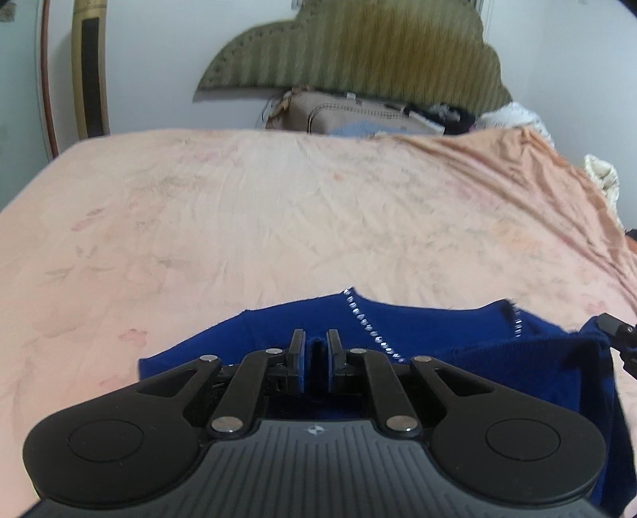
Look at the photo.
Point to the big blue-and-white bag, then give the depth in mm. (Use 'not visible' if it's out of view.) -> not visible
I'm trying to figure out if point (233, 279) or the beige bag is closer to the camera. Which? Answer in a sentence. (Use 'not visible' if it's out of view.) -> Point (233, 279) is closer.
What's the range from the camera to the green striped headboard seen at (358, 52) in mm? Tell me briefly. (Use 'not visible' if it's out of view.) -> Looks like 1148 millimeters.
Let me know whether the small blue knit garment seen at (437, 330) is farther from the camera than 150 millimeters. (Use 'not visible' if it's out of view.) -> yes
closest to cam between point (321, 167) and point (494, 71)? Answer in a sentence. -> Point (321, 167) is nearer the lens.
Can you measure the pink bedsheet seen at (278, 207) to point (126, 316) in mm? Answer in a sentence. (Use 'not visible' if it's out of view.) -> My estimate is 218 millimeters.
